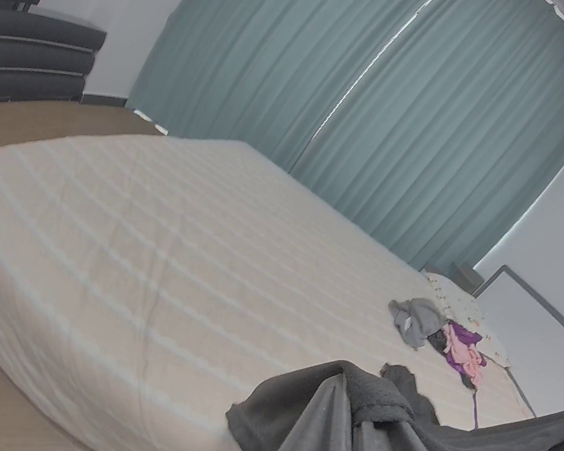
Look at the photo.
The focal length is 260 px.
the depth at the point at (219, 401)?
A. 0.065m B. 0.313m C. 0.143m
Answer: B.
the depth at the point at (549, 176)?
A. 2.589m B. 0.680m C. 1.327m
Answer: C.
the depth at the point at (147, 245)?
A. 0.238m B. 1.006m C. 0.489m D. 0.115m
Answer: C.
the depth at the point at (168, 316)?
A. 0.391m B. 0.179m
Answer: A.
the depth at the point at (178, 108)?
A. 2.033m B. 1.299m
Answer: A.
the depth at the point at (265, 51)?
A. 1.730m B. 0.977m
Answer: A.
